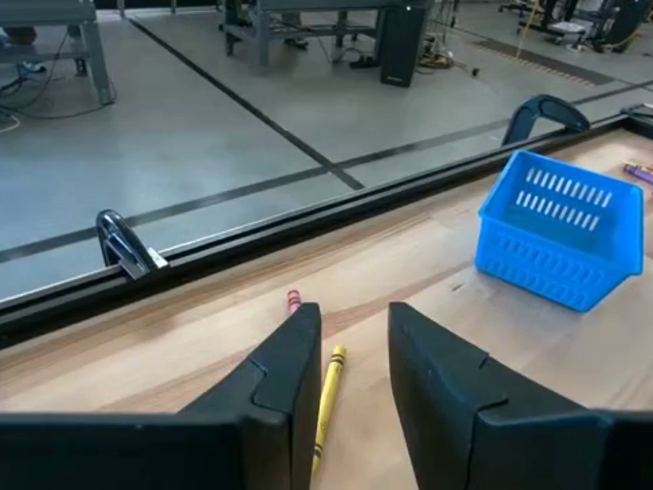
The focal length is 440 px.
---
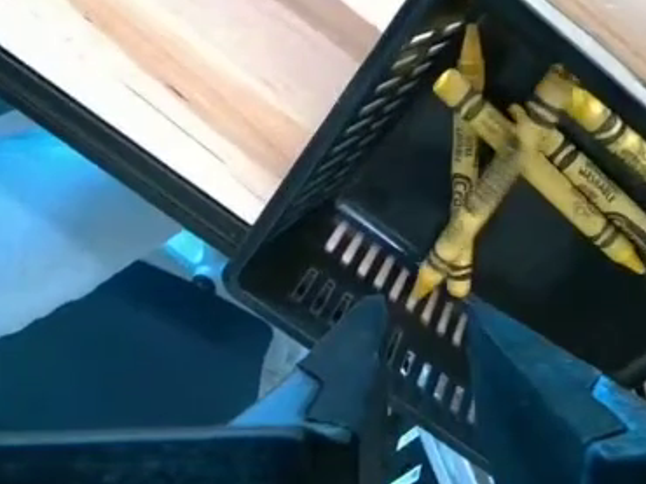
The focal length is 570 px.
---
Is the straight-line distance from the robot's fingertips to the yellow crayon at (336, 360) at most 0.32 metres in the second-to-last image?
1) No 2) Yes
2)
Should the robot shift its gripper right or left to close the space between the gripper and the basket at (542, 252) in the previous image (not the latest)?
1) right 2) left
1)
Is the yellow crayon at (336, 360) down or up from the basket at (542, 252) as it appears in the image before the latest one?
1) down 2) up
1)
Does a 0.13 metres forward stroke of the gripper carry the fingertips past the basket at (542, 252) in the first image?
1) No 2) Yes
1)
